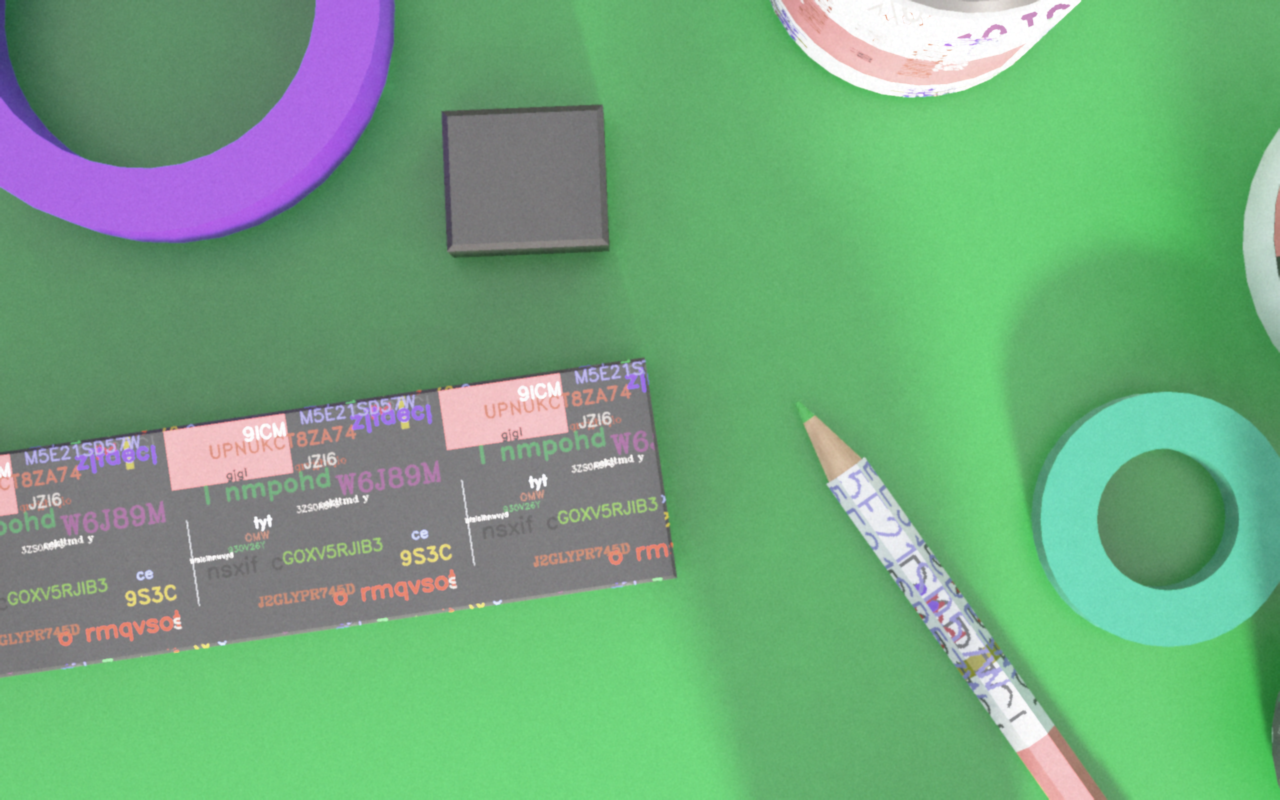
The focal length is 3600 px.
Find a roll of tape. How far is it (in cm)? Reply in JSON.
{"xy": [1238, 550], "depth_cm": 80.8}
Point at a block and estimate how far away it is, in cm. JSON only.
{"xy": [525, 181], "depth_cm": 79.4}
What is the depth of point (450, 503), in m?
0.79
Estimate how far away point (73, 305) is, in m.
0.83
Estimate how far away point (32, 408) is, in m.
0.83
